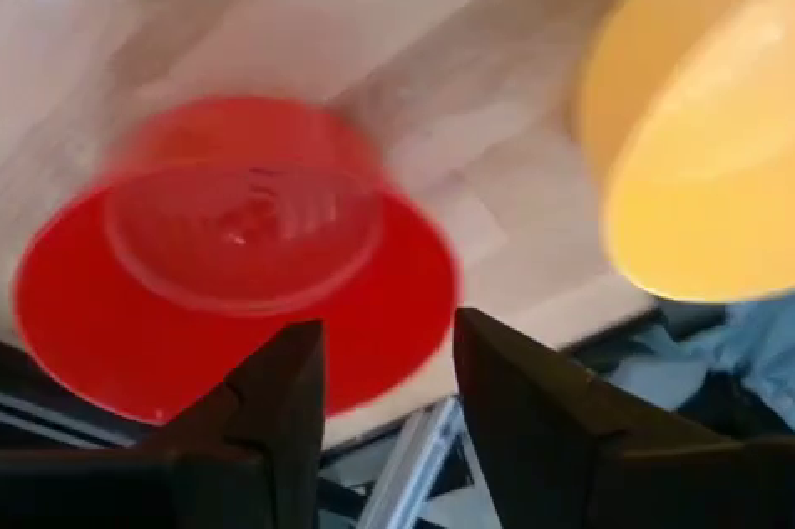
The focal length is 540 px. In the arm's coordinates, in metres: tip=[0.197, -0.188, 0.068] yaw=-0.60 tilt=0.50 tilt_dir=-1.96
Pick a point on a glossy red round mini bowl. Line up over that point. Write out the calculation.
Glossy red round mini bowl: pixel (241, 230)
Spot straight below the gripper: (345, 138)
Offset right in the image: about -0.034 m
Offset up in the image: about -0.041 m
Image right, in the arm's axes = (cos(yaw), sin(yaw)) = (cos(-0.60), sin(-0.60)) = (0.825, -0.565)
Image up, in the arm's axes = (-sin(yaw), cos(yaw)) = (0.565, 0.825)
Move = offset right * image right + offset up * image up = -0.034 * (0.825, -0.565) + (-0.041) * (0.565, 0.825) = (-0.051, -0.015) m
Goal = tip + move = (0.197, -0.188) + (-0.051, -0.015) = (0.146, -0.203) m
Length of the move = sqrt((-0.051)^2 + (-0.015)^2) = 0.053 m
Lined up before the move (within 0.02 m)? 0.053 >= 0.02, so no
